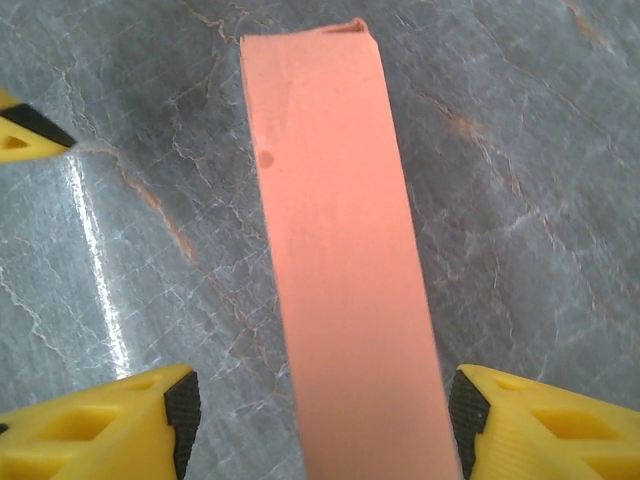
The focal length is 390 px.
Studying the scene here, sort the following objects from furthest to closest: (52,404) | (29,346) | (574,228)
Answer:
(574,228) → (29,346) → (52,404)

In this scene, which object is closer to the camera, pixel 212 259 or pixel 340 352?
pixel 340 352

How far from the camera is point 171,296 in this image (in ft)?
0.670

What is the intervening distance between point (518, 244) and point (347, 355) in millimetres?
155

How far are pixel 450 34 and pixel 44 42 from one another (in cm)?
23.1

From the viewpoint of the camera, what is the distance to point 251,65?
0.106 metres

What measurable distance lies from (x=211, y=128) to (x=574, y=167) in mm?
207

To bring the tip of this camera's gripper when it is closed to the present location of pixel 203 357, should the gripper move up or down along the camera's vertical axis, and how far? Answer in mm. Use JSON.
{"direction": "down", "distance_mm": 27}

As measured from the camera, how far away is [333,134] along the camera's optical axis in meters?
0.108

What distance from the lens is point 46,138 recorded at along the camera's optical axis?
123mm

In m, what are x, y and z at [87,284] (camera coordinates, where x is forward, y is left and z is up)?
(0.203, 0.124, -0.025)

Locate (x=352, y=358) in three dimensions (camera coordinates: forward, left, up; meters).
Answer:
(0.103, -0.007, -0.032)

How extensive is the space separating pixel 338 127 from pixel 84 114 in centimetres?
17.5

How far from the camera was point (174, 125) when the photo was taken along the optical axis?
0.215 metres

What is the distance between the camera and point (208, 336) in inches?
7.98

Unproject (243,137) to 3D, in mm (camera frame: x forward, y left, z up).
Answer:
(216, 44, 55)

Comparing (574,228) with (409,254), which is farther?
(574,228)

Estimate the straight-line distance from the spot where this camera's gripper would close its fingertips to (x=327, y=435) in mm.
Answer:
18

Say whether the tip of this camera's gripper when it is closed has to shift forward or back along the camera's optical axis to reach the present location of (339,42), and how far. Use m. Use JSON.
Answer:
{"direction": "forward", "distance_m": 0.020}

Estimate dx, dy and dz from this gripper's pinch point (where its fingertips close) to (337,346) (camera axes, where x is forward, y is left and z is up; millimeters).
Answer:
(9, -3, 7)

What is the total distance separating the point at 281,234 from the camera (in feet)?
0.327

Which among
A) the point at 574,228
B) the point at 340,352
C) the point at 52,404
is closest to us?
the point at 52,404

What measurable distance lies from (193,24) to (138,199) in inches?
4.14

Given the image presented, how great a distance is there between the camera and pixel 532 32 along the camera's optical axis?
9.09 inches

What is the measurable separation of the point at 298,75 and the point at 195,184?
12.1 cm

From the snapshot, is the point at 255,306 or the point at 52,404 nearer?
the point at 52,404

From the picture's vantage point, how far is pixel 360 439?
0.102m
